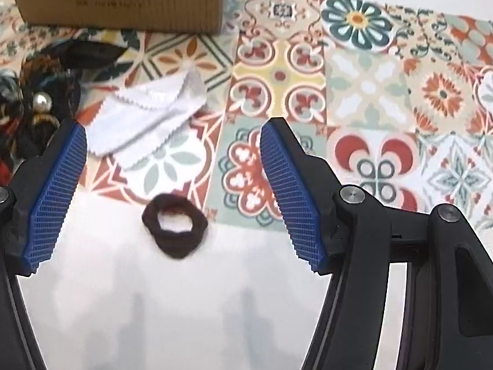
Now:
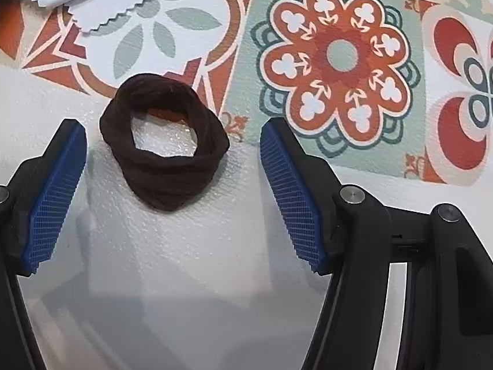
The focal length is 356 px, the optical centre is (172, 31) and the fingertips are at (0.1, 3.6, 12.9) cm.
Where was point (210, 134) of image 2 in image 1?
[198, 219]
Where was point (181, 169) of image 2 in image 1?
[186, 237]
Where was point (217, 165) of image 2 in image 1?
[203, 234]
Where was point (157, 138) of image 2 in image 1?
[172, 223]
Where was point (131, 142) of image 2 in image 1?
[158, 226]
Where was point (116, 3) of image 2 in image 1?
[141, 151]
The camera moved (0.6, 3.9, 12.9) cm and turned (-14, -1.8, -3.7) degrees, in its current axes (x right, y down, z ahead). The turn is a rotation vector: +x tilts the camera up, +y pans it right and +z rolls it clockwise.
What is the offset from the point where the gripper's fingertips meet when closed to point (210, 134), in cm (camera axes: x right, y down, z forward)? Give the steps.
Match in image 1: (198, 219)
Lens distortion: too large to triangulate
Estimated depth ≈ 12.2 cm
Right of the camera = (x − centre x) × depth / focal length = (210 − 172) × 12.2 / 356 = 1.3 cm
Down from the camera = (y − centre y) × depth / focal length = (134 − 31) × 12.2 / 356 = 3.5 cm
Offset = (right, down, depth) − fingertips = (1.3, 3.5, 12.2) − (0.1, 3.6, 12.9) = (1.2, -0.1, -0.7) cm
Between the fingers? yes
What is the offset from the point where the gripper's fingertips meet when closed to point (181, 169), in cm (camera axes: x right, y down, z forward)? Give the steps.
Match in image 1: (186, 237)
Lens distortion: too large to triangulate
Estimated depth ≈ 11.2 cm
Right of the camera ≈ 0.3 cm
Down from the camera ≈ 4.6 cm
Offset = (right, down, depth) − fingertips = (0.3, 4.6, 11.2) − (0.1, 3.6, 12.9) = (0.2, 1.0, -1.7) cm
Between the fingers? yes
